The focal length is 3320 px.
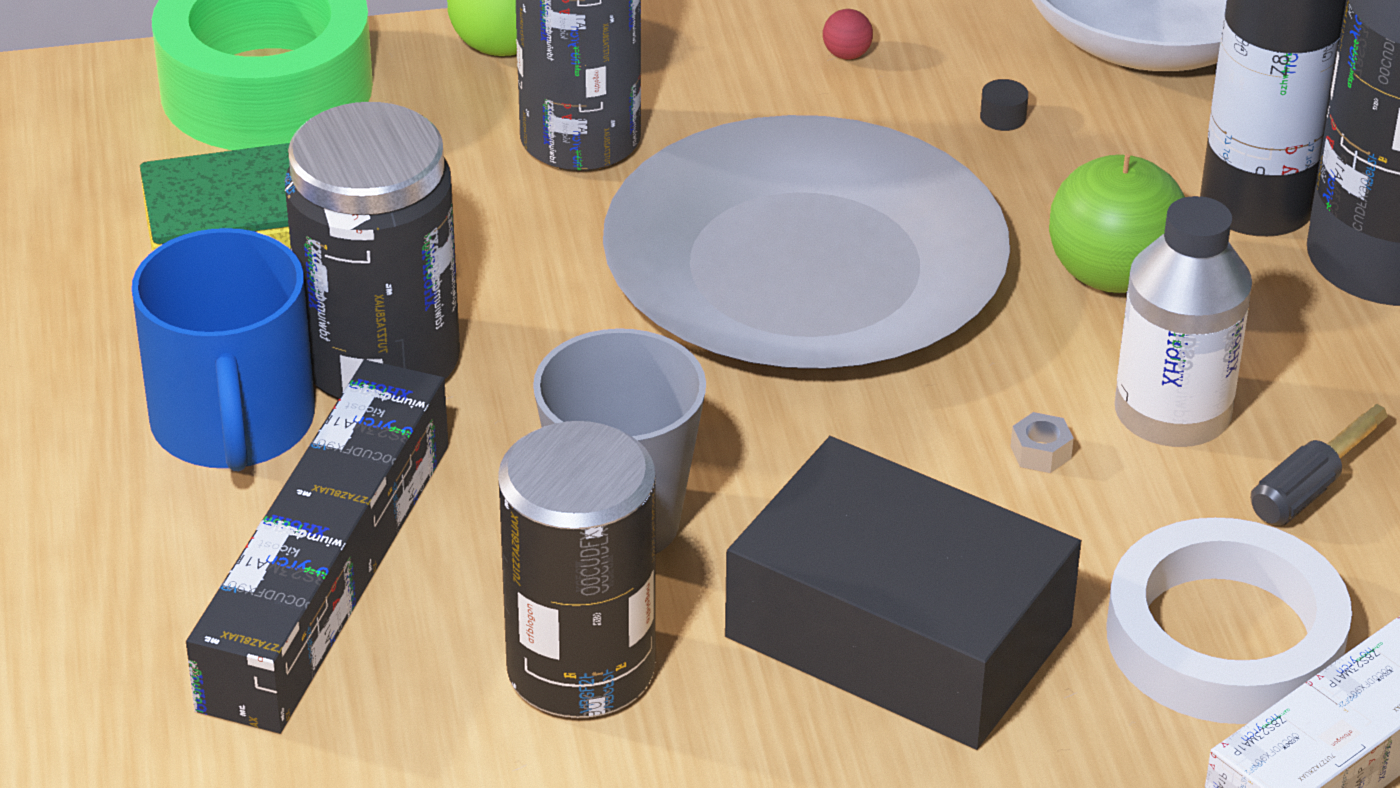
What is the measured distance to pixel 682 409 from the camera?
1.522 metres

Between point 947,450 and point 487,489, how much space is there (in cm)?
22.0

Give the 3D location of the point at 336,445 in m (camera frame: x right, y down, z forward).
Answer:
(-0.166, 0.024, 1.519)

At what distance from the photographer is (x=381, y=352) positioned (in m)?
1.581

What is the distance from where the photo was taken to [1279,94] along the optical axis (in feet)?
5.433

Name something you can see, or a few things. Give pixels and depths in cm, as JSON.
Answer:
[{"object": "bottle", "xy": [1184, 329], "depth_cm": 154.4}, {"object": "box", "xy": [318, 547], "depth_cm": 146.8}]

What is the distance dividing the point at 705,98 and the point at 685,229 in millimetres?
124

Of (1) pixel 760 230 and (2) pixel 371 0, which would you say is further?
(2) pixel 371 0

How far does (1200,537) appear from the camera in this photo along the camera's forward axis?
151.0 cm

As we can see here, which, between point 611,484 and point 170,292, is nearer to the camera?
point 611,484

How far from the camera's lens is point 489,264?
66.62 inches

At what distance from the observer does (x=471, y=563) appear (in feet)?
5.010

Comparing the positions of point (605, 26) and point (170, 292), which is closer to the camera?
point (170, 292)

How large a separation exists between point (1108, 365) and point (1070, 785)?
0.922 ft

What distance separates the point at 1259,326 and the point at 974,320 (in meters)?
0.142

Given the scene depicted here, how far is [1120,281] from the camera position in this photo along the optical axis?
5.417ft

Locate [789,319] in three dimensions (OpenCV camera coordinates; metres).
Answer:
(0.045, -0.037, 1.655)

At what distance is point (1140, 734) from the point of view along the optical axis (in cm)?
145.0
